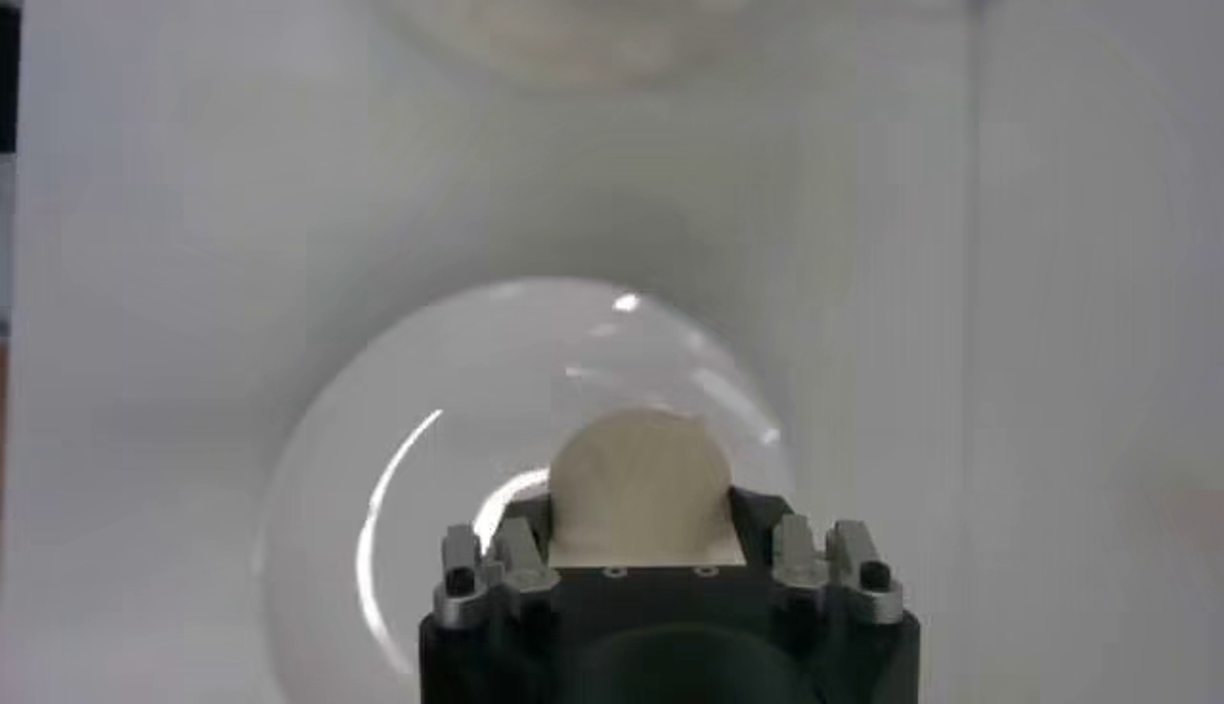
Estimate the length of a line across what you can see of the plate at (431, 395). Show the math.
Real size ≈ 28.2 cm
Edge pixels: (267, 585), (720, 344)
Size in pixels = √((720 − 267)² + (585 − 344)²) = 513 px
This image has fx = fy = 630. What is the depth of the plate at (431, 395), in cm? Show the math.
Distance from the camera = focal length × real size / size in pixels = 630 × 28.2 / 513 = 34.6 cm
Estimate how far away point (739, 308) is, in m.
0.418
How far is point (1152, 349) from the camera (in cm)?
52.5
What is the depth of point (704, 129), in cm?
41.1
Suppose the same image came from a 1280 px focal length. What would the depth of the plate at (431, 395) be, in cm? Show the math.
Distance from the camera = focal length × real size / size in pixels = 1280 × 28.2 / 513 = 70.4 cm
